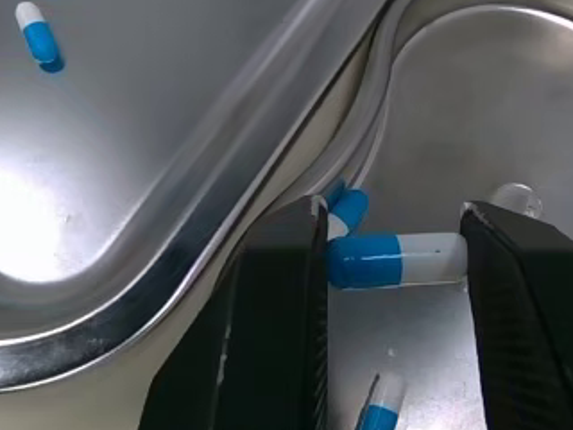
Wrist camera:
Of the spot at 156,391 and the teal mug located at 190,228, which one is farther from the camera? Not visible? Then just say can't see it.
can't see it
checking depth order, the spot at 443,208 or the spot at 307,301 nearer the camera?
spot at 307,301
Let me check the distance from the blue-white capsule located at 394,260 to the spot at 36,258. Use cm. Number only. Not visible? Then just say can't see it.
11.8
